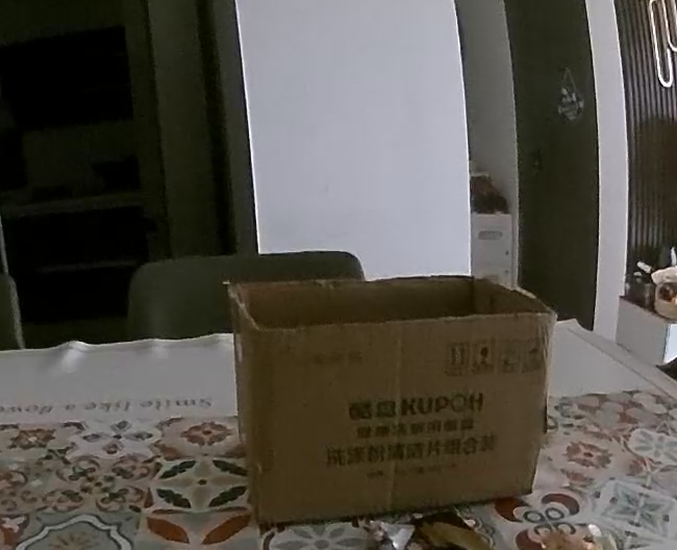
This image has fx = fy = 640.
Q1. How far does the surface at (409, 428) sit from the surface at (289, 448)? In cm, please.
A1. 8.8 centimetres

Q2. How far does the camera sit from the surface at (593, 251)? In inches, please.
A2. 120.8 inches

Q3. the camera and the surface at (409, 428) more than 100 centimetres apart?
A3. No

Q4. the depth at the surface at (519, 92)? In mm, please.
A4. 3730 millimetres

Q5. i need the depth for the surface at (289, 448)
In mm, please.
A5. 428 millimetres

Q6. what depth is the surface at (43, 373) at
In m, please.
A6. 0.775 metres

